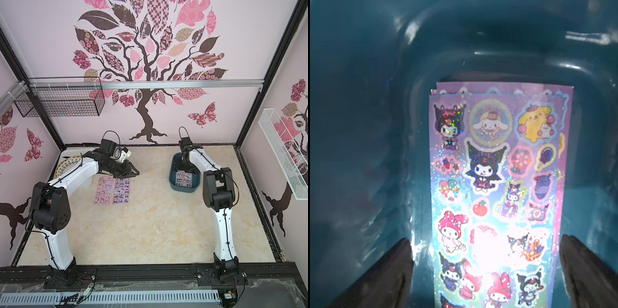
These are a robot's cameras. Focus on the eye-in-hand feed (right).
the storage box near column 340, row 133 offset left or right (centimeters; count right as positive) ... -6.4
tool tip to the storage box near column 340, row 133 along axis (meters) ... 0.006
